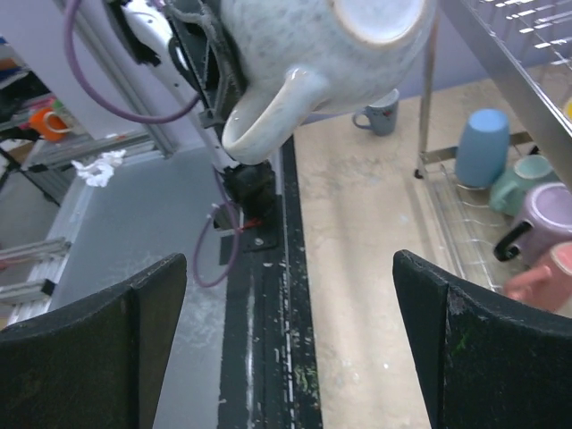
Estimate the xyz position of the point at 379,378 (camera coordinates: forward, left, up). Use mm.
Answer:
(482, -121, -220)

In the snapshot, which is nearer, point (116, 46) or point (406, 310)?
point (406, 310)

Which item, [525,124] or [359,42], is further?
[525,124]

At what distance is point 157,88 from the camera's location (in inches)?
31.31

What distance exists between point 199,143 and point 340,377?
2.186ft

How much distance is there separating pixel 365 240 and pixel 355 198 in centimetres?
10.0

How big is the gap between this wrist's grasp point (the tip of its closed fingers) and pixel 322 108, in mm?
67

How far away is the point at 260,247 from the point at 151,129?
18.04 inches

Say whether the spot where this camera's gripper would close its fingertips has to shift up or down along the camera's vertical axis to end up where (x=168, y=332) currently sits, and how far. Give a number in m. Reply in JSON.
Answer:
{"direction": "down", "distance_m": 0.025}

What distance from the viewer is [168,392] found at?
0.54 m

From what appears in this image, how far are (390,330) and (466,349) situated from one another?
1.509ft

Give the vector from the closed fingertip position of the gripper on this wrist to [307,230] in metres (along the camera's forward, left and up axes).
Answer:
(0.518, -0.031, -0.005)

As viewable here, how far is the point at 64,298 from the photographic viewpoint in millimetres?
720

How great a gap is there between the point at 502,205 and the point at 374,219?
8.15 inches

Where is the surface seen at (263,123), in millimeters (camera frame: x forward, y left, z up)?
(152, 12, 41)

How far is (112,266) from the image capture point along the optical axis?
0.74 metres

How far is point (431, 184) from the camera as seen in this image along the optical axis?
2.106 ft

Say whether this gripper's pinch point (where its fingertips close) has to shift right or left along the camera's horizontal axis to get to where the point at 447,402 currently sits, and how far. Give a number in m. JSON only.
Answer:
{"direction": "right", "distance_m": 0.045}

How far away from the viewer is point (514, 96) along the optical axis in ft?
0.80

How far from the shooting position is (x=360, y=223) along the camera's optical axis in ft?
2.11

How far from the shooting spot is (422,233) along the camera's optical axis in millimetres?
596

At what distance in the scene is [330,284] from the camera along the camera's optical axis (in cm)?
58.8

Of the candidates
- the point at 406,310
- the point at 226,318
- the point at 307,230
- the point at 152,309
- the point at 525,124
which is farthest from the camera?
the point at 307,230

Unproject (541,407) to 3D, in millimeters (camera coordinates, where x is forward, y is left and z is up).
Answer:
(65, -47, -35)

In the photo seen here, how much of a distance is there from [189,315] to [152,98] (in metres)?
0.51

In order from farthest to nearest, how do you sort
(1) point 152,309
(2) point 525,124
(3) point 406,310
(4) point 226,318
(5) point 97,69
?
(5) point 97,69 → (4) point 226,318 → (2) point 525,124 → (3) point 406,310 → (1) point 152,309

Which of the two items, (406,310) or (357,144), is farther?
(357,144)
